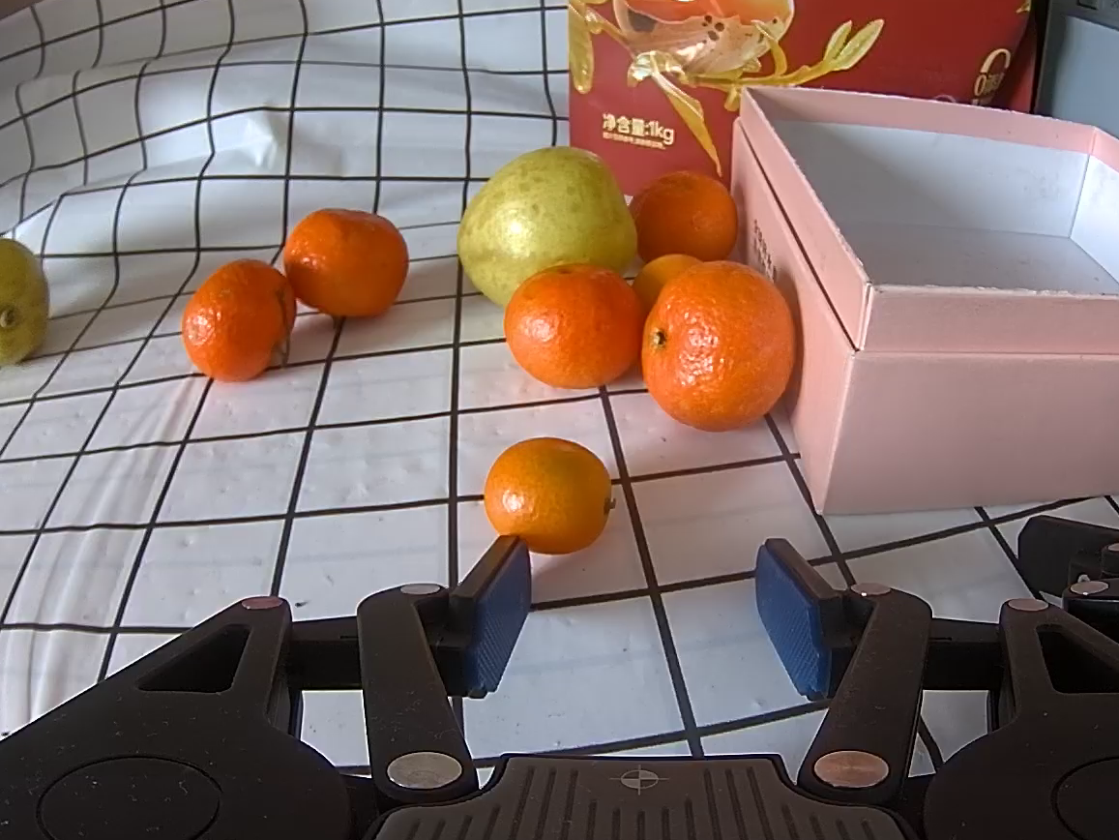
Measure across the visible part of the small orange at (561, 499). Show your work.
Actual span ≈ 3.0 cm
Endpoints: (490, 470), (608, 519)
Apparent span = sqrt((608 - 490)^2 + (519 - 470)^2) = 128 px
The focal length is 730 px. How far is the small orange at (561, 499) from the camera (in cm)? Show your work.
Depth = focal length * actual span / apparent span = 730 * 3.0 / 128 = 17.1 cm
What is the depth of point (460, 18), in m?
0.369
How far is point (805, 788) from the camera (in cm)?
6.0
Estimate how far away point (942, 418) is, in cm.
16.7
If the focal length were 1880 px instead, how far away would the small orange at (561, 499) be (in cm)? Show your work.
Depth = focal length * actual span / apparent span = 1880 * 3.0 / 128 = 44.1 cm
